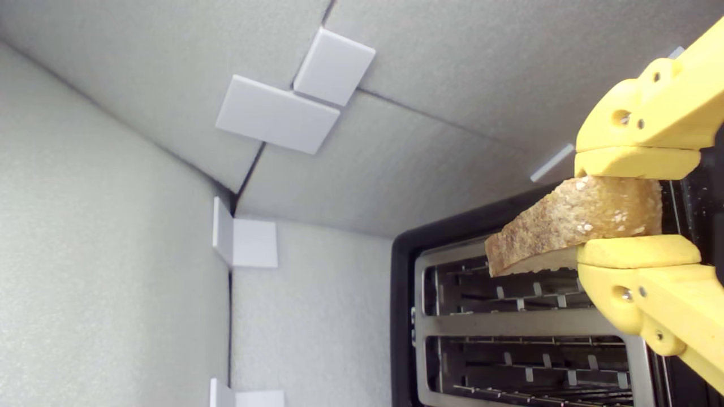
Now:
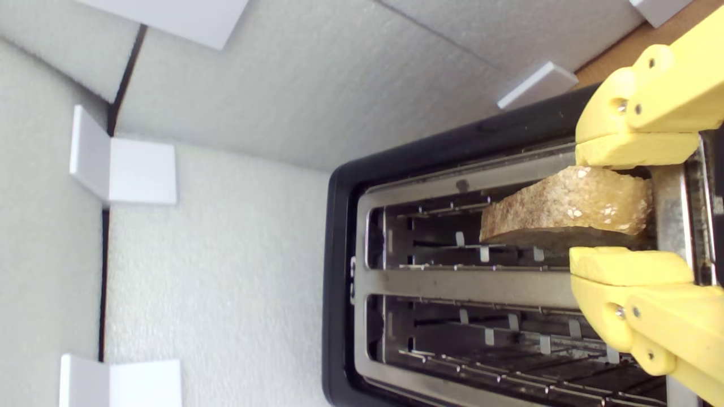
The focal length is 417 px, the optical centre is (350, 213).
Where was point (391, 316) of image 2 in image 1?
[445, 356]
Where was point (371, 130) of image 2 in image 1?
[425, 203]
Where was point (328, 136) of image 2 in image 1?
[389, 210]
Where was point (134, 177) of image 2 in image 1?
[248, 248]
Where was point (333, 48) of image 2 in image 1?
[392, 148]
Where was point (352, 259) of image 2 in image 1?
[412, 309]
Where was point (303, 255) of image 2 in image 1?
[372, 308]
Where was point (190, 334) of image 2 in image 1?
[289, 369]
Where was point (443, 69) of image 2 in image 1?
[480, 155]
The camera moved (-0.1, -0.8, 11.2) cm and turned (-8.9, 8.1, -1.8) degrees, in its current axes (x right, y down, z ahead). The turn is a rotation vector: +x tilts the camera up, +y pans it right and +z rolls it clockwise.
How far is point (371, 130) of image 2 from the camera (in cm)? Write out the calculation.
Same point in image 1: (425, 203)
Lens distortion: small
Without the rotation = (425, 203) rotated by (8.9, -8.1, 1.8) degrees = (367, 139)
Shift in y = 139 - 130 = 9 px, too small to triangulate
Depth by eye ≈ 49.3 cm
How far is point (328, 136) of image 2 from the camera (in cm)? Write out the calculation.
Same point in image 1: (389, 210)
Lens distortion: small
Without the rotation = (389, 210) rotated by (8.9, -8.1, 1.8) degrees = (331, 145)
Shift in y = 145 - 136 = 9 px, too small to triangulate
Depth by eye ≈ 48.8 cm
